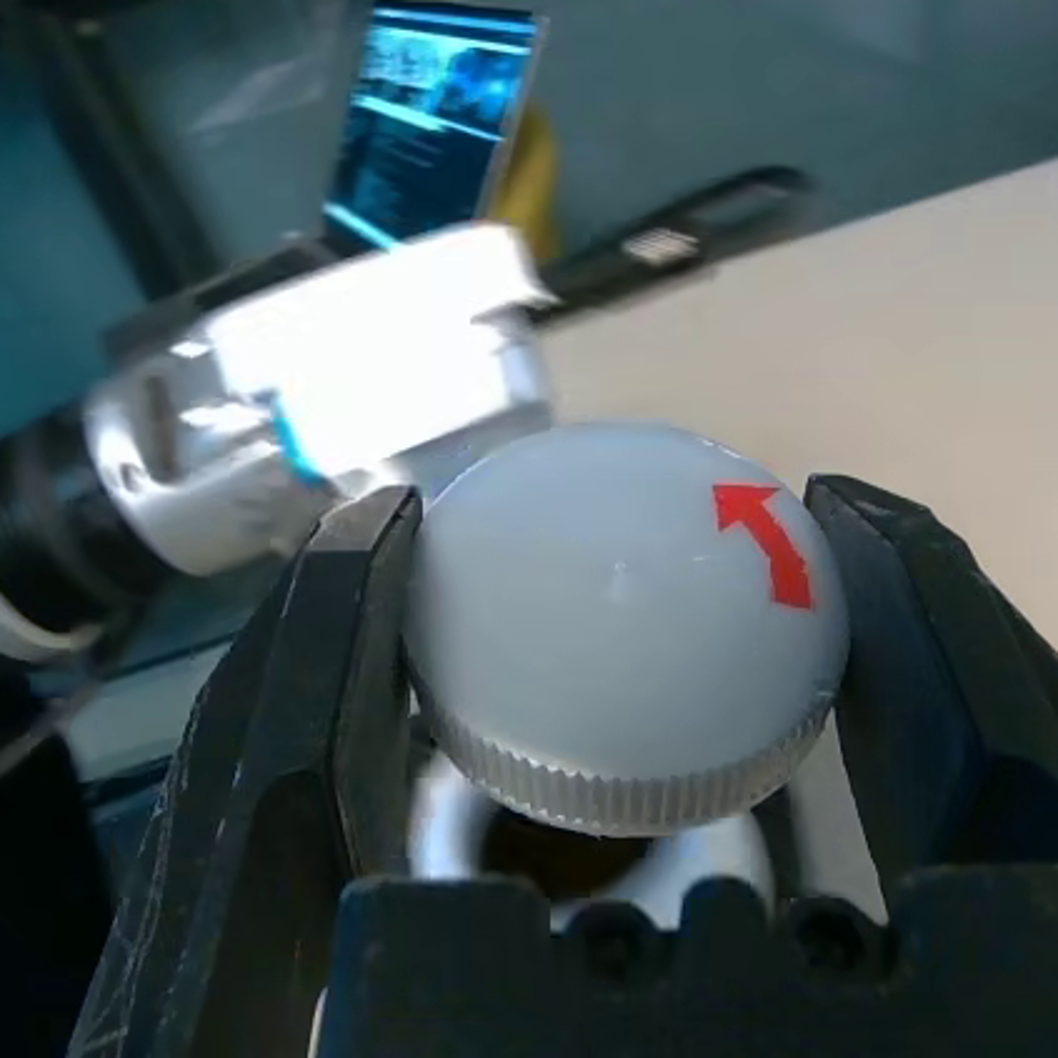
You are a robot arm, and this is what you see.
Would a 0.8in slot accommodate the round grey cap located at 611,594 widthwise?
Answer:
No.
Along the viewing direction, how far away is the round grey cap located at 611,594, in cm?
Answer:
In camera coordinates, the round grey cap located at 611,594 has a depth of 10.6cm.
